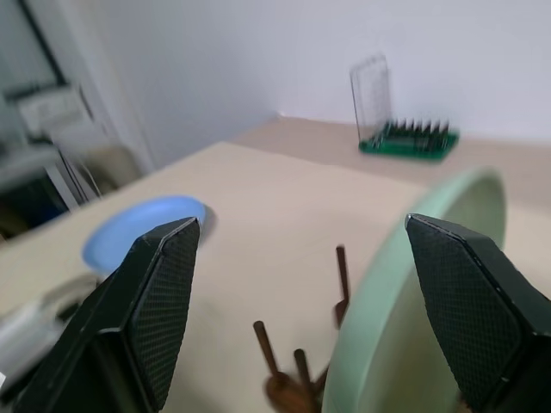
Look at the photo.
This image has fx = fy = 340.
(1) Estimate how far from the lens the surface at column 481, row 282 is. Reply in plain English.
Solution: Looking through the camera, the surface at column 481, row 282 is about 0.067 metres away.
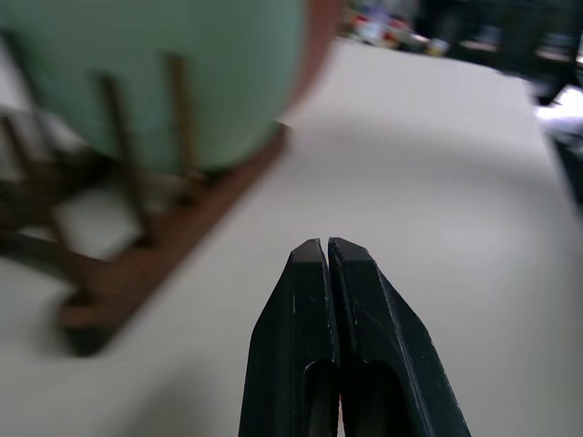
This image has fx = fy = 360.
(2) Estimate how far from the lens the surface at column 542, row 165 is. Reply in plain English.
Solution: Looking through the camera, the surface at column 542, row 165 is about 0.308 metres away.
